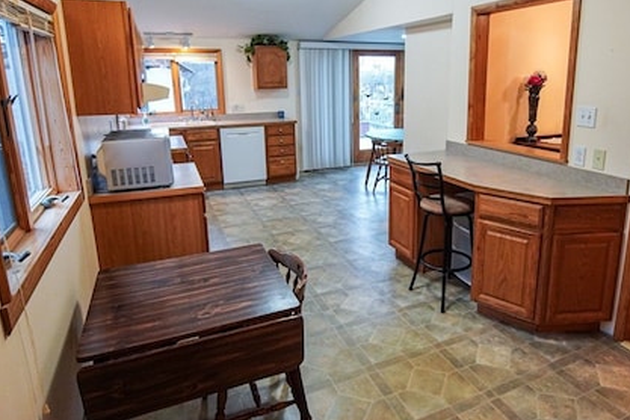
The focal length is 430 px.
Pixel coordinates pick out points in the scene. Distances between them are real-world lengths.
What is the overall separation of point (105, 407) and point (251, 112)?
558cm

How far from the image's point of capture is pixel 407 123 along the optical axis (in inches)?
177

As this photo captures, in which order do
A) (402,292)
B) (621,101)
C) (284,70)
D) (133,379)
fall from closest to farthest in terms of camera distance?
(133,379), (621,101), (402,292), (284,70)

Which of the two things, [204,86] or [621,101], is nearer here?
[621,101]

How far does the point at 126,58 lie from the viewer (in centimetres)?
255

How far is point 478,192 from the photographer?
2.64 metres

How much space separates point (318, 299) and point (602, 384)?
5.95 feet

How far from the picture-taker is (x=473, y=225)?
113 inches

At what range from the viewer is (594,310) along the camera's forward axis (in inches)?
98.0

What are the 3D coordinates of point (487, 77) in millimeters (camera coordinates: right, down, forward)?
(1437, -1102, 3384)

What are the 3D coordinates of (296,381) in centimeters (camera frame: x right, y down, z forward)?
(-6, 70, 189)

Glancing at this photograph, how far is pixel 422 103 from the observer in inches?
165

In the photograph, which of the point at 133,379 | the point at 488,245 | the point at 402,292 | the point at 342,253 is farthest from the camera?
the point at 342,253

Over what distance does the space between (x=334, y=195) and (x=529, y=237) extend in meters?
3.55

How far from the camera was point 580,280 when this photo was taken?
2444mm

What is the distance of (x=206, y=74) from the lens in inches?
255

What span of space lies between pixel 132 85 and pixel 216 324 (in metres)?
1.60

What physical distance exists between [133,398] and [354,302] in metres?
1.75

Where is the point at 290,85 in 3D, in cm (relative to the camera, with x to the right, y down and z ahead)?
(-35, -198, 682)

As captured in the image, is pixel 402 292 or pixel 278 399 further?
pixel 402 292

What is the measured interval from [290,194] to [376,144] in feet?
4.59

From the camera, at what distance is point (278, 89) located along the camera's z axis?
22.2ft

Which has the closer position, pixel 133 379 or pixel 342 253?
pixel 133 379
